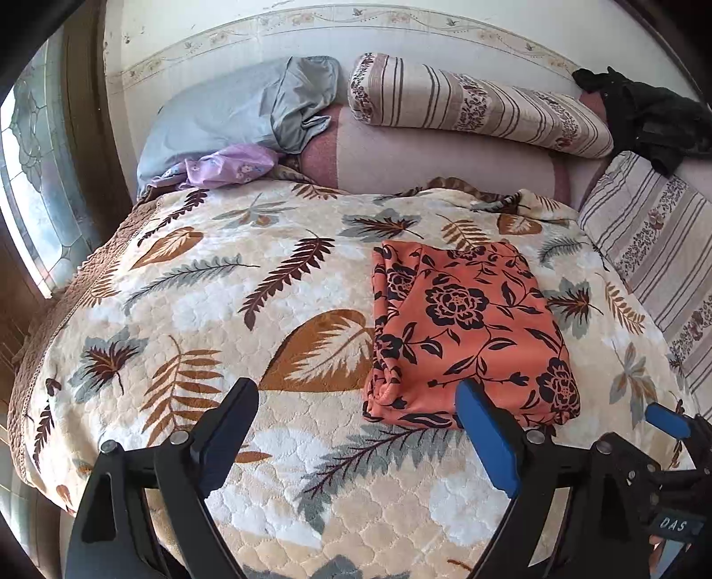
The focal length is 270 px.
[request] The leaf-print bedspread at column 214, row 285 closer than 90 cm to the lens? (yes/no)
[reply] yes
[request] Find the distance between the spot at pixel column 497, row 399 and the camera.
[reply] approximately 20.7 cm
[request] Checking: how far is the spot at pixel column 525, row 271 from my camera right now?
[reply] approximately 34.2 cm
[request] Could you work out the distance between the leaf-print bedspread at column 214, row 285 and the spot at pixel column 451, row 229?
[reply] approximately 44.0 cm
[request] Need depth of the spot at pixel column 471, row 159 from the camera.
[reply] approximately 57.3 cm
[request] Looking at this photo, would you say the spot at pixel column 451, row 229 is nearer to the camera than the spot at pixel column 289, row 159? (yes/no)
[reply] yes
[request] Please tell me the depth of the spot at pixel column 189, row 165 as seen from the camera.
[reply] approximately 53.5 cm
